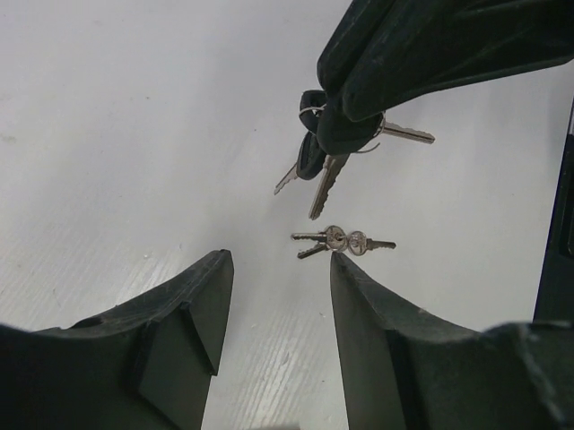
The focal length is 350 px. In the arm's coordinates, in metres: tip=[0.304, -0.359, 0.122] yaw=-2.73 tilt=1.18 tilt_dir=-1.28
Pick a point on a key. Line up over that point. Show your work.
Key: at (360, 244)
Where the gripper would land: (244, 280)
Gap right in the image ≈ 0.091 m
Gap up in the image ≈ 0.032 m
Image right, in the arm's axes = (cos(yaw), sin(yaw)) = (cos(-2.73), sin(-2.73)) = (-0.916, -0.400)
Image up, in the arm's axes = (-sin(yaw), cos(yaw)) = (0.400, -0.916)
Move = gap right * image right + gap up * image up = 0.091 * (-0.916, -0.400) + 0.032 * (0.400, -0.916) = (-0.071, -0.066) m
Target = tip + move = (0.304, -0.359) + (-0.071, -0.066) = (0.233, -0.425) m
Length of the move = sqrt((-0.071)^2 + (-0.066)^2) = 0.097 m
Lined up before moving (within 0.02 m)? 0.097 >= 0.02, so no
